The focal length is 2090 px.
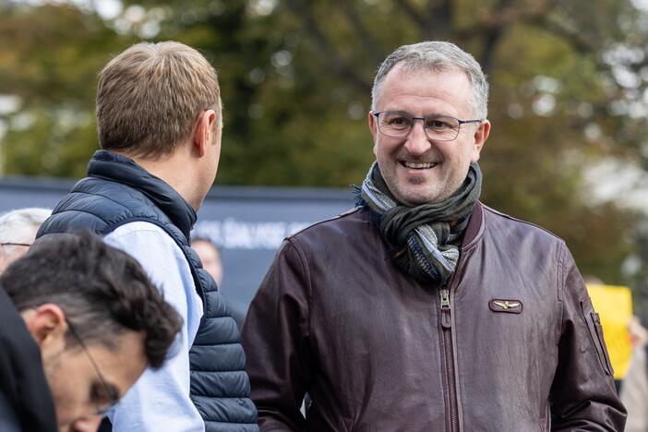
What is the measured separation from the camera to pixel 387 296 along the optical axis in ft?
20.8

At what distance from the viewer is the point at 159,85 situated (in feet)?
18.5

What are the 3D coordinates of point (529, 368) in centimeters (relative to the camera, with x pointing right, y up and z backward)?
(62, -46, -627)

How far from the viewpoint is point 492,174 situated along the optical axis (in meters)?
32.0

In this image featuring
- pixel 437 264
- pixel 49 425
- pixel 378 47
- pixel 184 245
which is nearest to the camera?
pixel 49 425

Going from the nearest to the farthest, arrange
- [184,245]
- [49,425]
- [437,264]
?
[49,425], [184,245], [437,264]

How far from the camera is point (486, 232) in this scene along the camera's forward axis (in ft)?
22.0

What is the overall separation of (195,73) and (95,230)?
0.82 metres

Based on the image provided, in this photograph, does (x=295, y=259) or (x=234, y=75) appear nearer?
(x=295, y=259)

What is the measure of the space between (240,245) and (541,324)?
997cm

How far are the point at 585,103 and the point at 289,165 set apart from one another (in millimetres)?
6850

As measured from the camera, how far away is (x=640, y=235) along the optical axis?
3772cm

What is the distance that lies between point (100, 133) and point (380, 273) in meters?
1.15

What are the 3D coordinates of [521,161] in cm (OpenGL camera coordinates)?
(302, 84, -3200)

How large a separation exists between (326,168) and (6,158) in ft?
41.8

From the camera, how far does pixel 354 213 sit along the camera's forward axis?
6.86 metres

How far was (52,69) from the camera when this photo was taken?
1484 inches

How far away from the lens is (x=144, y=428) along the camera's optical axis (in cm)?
491

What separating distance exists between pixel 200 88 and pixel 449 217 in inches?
42.0

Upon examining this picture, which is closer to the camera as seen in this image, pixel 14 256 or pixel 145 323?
pixel 145 323

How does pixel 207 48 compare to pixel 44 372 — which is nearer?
pixel 44 372

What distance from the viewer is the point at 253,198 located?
16594 millimetres

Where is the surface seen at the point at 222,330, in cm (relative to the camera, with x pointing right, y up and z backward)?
(-26, -30, -545)
